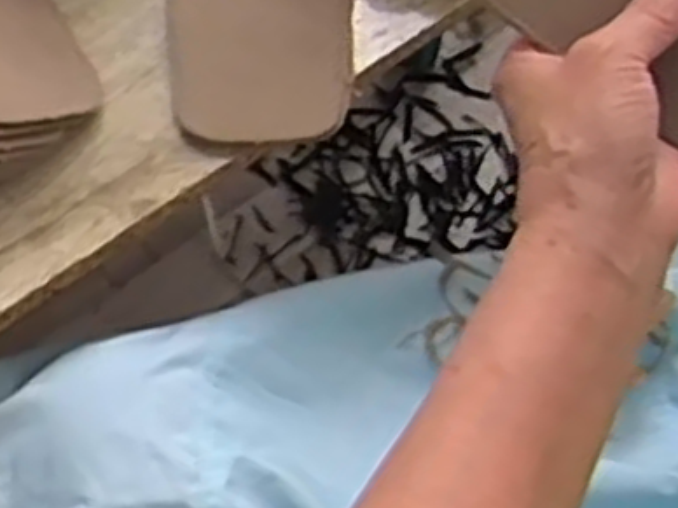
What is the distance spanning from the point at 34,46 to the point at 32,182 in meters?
0.07

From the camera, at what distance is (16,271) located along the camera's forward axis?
0.56 m

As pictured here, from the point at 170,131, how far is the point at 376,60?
0.367ft

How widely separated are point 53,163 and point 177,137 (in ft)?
0.21

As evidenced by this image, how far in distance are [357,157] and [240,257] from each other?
5.98 inches

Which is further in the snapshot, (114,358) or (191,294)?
(191,294)

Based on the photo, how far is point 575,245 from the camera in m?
0.39

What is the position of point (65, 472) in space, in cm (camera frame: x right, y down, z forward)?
(-12.0, 9.6, 53.7)

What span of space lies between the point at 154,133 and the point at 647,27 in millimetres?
256

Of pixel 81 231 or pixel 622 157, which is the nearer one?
pixel 622 157

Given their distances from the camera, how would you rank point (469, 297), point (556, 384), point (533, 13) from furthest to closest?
point (469, 297) > point (533, 13) > point (556, 384)

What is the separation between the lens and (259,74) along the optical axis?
1.941ft

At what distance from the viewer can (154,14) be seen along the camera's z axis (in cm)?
61.5

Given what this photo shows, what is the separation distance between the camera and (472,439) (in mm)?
376

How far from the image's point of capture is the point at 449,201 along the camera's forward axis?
115.7 cm

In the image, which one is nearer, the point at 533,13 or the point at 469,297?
the point at 533,13

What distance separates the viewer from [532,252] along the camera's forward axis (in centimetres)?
39.6

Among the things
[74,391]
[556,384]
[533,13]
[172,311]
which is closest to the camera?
[556,384]

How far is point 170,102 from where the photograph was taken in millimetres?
594

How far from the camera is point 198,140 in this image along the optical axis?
58.4cm

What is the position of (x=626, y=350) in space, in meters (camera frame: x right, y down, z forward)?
(0.095, 0.031, 0.403)

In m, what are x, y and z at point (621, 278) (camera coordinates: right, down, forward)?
(0.092, 0.008, 0.398)

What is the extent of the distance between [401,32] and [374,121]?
593mm
